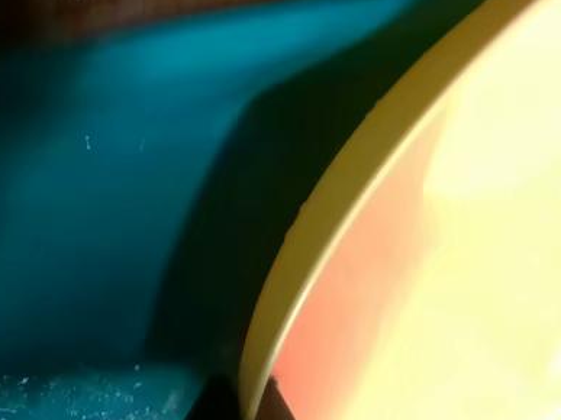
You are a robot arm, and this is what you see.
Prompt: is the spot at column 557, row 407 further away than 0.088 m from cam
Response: yes

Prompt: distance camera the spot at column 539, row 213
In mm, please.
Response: about 129 mm

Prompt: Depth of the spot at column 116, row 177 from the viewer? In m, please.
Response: about 0.070 m

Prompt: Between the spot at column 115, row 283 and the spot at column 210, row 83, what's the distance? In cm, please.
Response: about 3.7 cm

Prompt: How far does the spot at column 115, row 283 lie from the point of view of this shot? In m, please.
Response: about 0.078 m

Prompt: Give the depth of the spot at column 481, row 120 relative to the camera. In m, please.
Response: about 0.103 m

